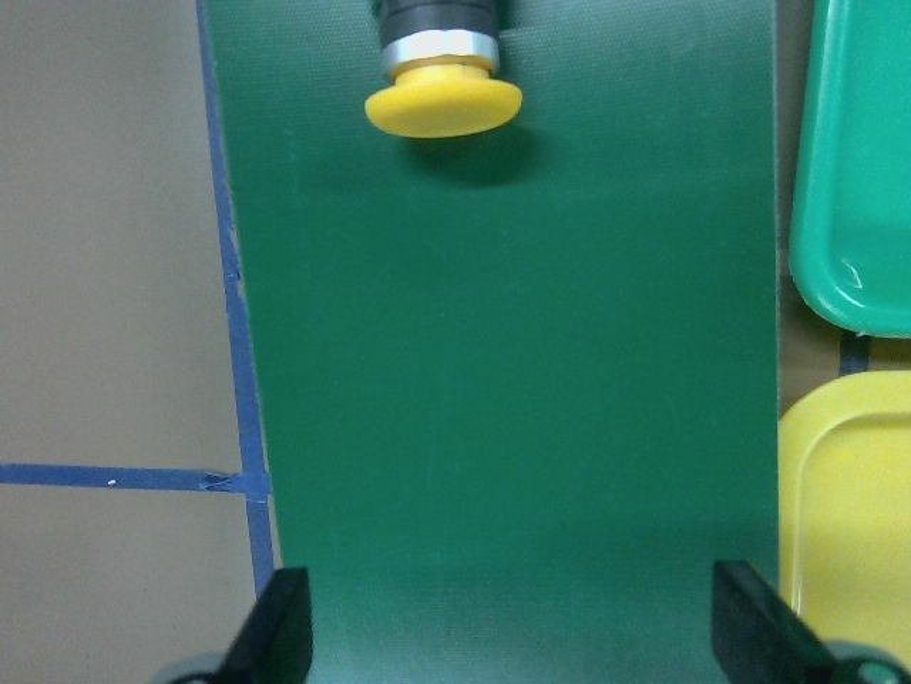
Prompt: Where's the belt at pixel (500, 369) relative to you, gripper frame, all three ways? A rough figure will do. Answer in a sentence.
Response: The fingertips need to go 0.00 m to the left, 0.05 m up and 0.03 m forward.

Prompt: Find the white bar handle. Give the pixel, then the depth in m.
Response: I don't see any white bar handle in this image.

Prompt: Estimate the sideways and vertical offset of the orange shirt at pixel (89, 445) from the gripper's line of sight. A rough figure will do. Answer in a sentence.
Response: No orange shirt in view, so I can't say.

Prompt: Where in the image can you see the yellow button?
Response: (440, 91)

